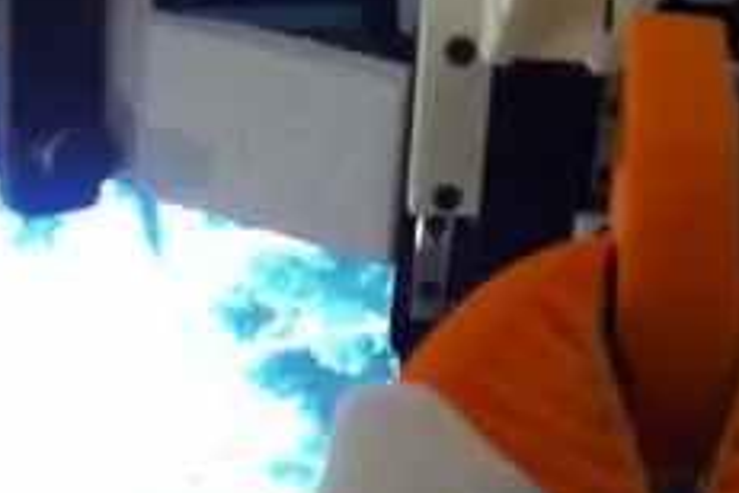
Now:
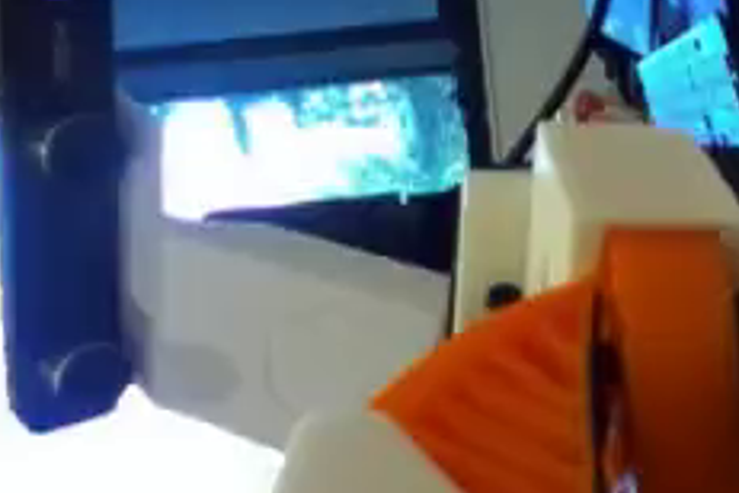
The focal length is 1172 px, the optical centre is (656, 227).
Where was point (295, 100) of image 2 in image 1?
hidden
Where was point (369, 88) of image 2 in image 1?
hidden
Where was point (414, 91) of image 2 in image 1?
hidden
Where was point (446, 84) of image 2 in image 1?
hidden
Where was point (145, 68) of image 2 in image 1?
hidden
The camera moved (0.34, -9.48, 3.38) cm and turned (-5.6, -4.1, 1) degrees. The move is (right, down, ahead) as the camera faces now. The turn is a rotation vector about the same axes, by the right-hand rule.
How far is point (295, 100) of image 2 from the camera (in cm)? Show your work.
Same point in image 1: hidden, so can't triangulate
Depth by eye ≈ 266.1 cm
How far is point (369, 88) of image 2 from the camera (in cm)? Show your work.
Same point in image 1: hidden, so can't triangulate
Depth by eye ≈ 266.2 cm
